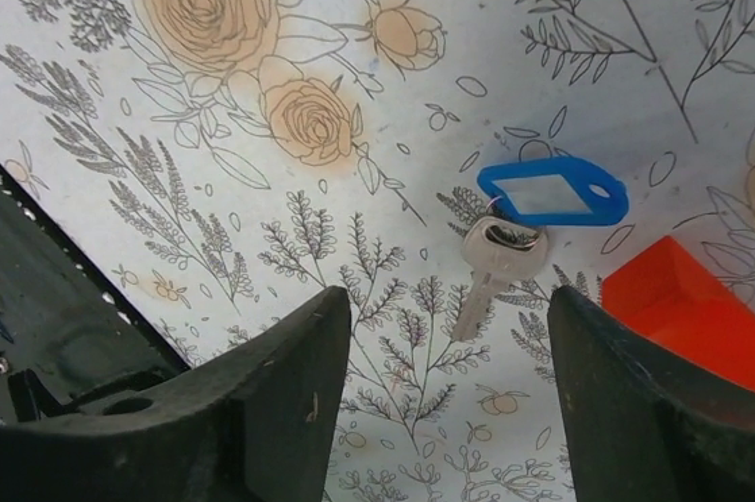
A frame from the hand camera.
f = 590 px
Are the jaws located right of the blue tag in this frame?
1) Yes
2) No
2) No

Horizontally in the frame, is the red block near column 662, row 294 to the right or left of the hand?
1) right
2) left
1) right

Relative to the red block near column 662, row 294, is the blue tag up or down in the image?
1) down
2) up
2) up

